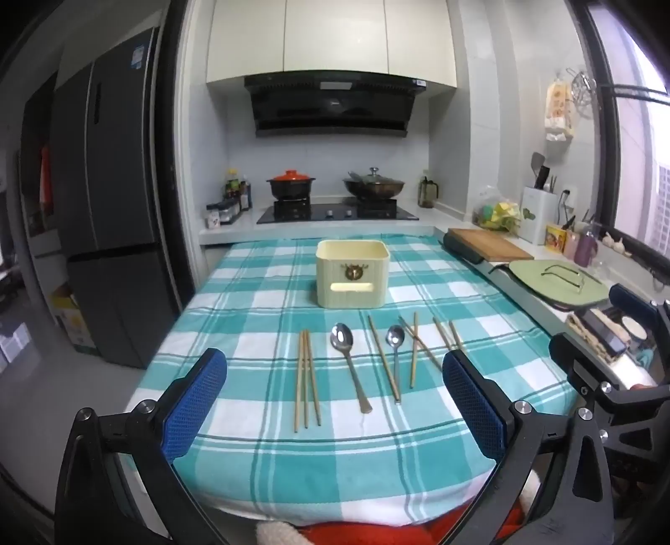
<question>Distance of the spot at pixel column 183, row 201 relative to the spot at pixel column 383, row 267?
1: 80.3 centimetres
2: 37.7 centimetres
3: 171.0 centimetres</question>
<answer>1</answer>
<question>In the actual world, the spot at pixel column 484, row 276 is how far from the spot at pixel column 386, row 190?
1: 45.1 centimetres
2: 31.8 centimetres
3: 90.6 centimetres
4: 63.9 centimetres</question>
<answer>4</answer>
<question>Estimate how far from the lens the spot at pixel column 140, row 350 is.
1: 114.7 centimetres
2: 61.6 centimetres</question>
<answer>1</answer>
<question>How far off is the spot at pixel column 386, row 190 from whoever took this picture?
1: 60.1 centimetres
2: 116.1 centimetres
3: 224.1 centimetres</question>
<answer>2</answer>
